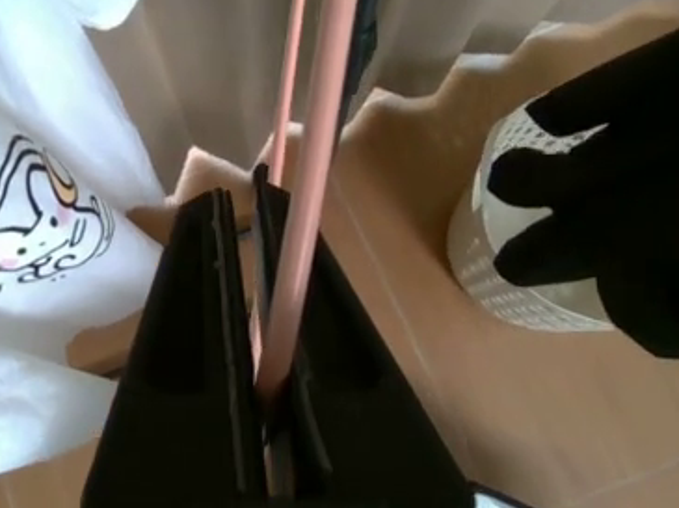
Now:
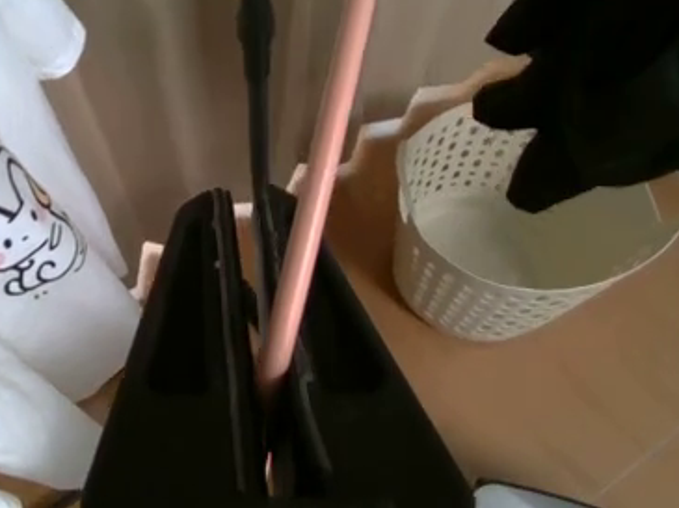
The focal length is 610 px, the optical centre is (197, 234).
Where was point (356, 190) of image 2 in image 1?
[433, 128]
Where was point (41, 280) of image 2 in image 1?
[59, 268]
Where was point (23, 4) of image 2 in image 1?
out of view
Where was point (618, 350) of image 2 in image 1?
[663, 363]
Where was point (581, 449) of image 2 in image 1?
[586, 452]
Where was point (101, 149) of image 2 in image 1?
[156, 64]
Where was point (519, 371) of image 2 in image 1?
[550, 361]
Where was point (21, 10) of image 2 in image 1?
out of view
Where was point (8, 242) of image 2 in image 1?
[22, 250]
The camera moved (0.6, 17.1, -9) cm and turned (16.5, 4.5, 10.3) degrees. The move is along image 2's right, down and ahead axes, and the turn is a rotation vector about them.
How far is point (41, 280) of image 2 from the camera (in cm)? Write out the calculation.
Same point in image 1: (59, 268)
Lens distortion: small
Without the rotation = (59, 268) rotated by (-16.5, -4.5, -10.3) degrees = (22, 486)
Disparity in y = 486 - 280 = 206 px
Pixels from centre = 486 - 234 = 252 px
Depth = (focal length × move down - pixels from centre × move ahead) / disparity = (610 × 17.1 - 252 × (-9)) / 206 = (10431 - (-2268)) / 206 = 12699 / 206 = 61.6 cm
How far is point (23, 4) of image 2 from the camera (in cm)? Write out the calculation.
Same point in image 1: out of view, so can't triangulate
Estimated depth ≈ 60.0 cm
